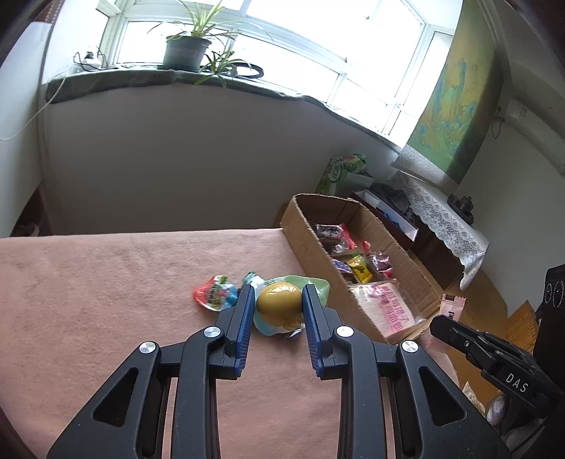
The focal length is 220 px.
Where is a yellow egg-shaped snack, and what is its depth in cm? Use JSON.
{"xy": [279, 302], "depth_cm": 11.4}
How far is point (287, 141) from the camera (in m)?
0.72
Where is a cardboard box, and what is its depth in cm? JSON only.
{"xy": [309, 255], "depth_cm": 28.4}
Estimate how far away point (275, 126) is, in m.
0.66
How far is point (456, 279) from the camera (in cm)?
103.1
